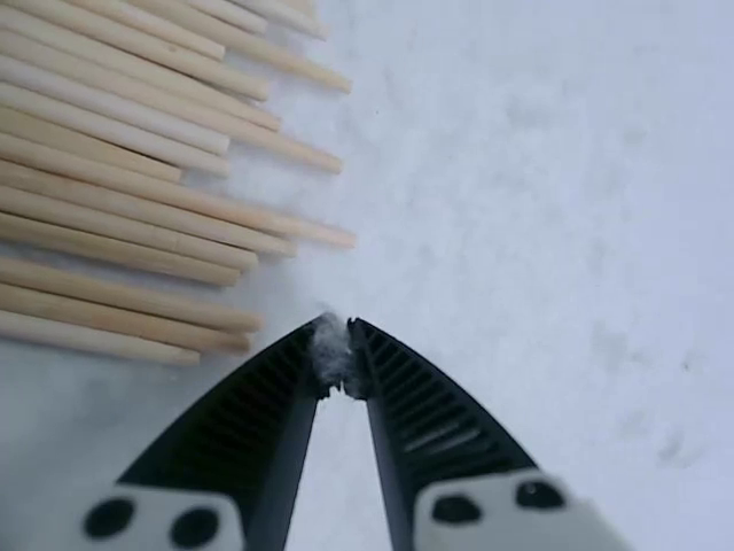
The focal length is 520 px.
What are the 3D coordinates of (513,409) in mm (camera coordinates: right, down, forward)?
(44, 43, 167)

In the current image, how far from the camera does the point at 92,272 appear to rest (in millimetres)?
126

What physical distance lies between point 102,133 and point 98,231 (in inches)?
0.94

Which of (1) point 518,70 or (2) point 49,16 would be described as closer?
(2) point 49,16

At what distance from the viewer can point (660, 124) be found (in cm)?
19.5

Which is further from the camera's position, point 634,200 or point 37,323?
point 634,200

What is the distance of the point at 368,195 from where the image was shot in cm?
15.6

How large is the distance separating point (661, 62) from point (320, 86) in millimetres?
136

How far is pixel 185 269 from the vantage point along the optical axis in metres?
0.132

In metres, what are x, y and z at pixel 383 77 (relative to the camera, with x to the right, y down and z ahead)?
(0.002, -0.061, 0.159)

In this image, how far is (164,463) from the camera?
88mm

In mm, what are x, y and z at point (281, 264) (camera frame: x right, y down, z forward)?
(-27, -3, 145)

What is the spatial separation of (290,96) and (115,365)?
86mm

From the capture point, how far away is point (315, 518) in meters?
0.142

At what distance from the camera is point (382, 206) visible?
157 millimetres

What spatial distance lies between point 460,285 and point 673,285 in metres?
0.089

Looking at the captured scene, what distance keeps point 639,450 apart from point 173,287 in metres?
0.163

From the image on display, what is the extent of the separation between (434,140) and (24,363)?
4.97 inches

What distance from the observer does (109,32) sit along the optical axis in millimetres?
128

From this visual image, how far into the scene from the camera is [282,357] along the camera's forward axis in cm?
11.7
